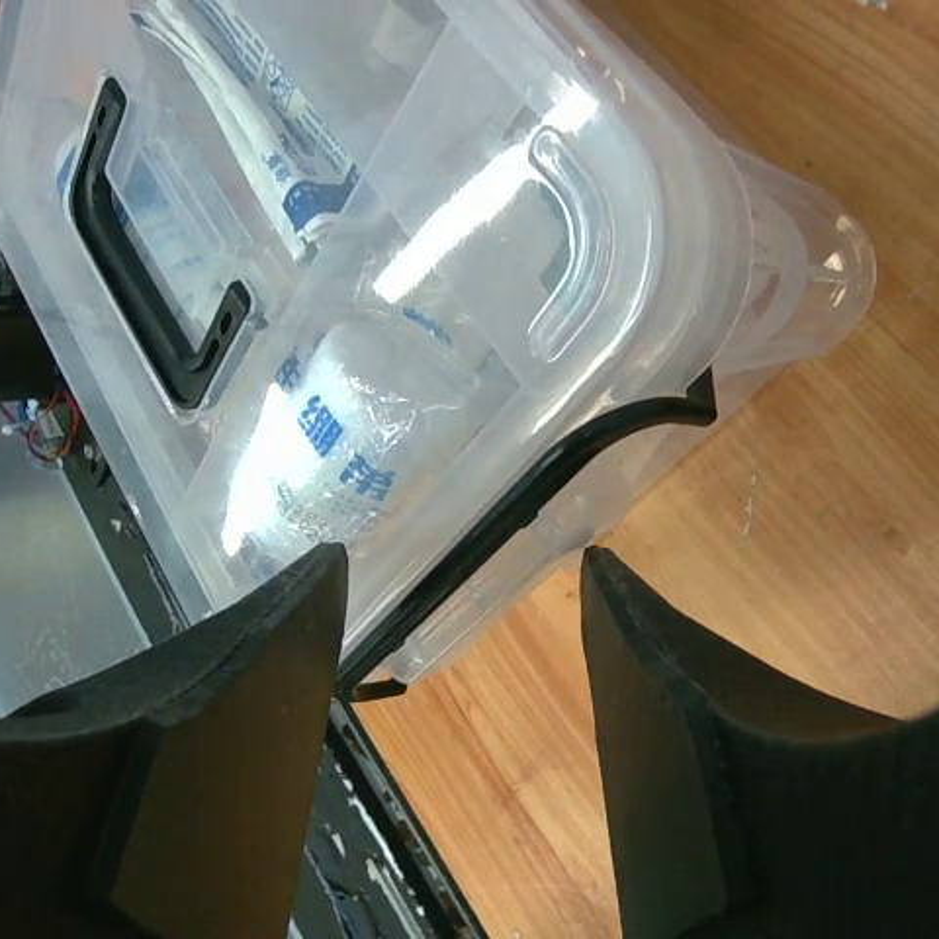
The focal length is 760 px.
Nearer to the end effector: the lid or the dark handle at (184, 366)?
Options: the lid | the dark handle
the lid
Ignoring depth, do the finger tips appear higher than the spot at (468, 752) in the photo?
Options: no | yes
yes
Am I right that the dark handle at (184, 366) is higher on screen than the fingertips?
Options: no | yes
yes
